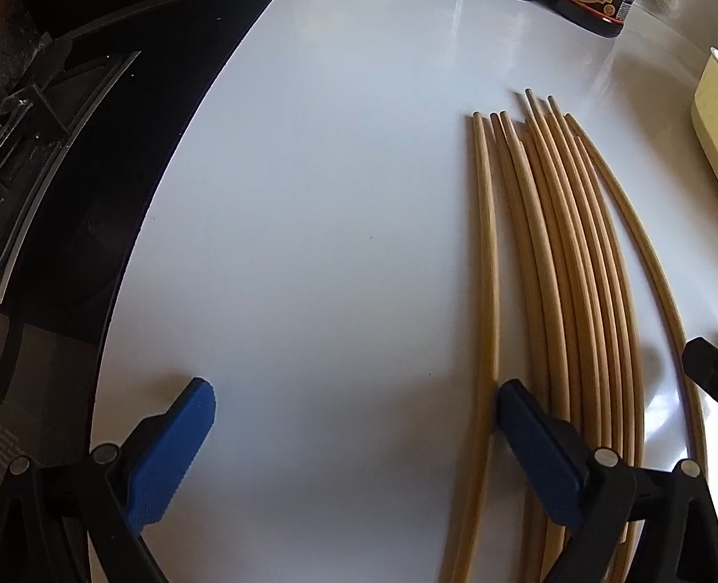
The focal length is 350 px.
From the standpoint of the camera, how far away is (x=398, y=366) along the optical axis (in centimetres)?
12.0

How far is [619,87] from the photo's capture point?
0.636ft

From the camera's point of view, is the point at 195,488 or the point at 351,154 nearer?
the point at 195,488

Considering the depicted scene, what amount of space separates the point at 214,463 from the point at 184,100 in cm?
19.9

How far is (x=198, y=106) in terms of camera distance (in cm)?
17.1

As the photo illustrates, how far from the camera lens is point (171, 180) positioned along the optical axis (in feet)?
0.49

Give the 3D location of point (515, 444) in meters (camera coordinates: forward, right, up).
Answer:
(0.096, 0.050, -0.049)

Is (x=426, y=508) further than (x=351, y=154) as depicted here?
No

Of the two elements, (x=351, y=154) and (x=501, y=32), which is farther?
(x=501, y=32)

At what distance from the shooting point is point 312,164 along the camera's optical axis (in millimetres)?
151

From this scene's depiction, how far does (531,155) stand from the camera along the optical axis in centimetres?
15.3

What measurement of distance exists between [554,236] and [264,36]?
9.13 inches

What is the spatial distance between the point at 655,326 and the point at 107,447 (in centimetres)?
21.5

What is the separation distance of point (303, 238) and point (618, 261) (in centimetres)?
14.5

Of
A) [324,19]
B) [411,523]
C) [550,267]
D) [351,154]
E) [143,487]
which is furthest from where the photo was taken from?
[324,19]

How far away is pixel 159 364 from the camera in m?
0.12

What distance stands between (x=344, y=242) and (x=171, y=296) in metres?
0.07

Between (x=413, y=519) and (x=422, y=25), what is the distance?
29.8 centimetres

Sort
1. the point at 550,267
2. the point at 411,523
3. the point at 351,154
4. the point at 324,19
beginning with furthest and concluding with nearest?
1. the point at 324,19
2. the point at 351,154
3. the point at 550,267
4. the point at 411,523

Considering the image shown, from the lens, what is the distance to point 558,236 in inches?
5.33

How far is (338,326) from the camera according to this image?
125 mm

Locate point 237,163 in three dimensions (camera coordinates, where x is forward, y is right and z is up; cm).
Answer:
(15.3, -5.8, 6.1)

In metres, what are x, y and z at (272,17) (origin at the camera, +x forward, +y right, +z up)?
(0.212, -0.069, 0.220)
